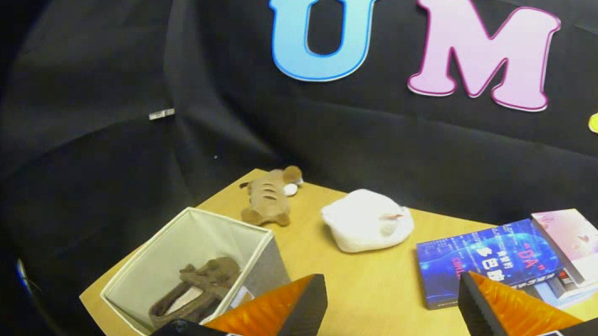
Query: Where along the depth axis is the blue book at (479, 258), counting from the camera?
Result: Around 391 mm
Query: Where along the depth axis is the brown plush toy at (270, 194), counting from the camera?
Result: Around 687 mm
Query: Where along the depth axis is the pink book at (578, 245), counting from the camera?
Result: Around 297 mm
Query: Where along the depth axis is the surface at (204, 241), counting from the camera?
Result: Around 517 mm
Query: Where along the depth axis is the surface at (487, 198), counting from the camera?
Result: Around 621 mm
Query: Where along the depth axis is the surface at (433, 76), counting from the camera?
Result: Around 571 mm
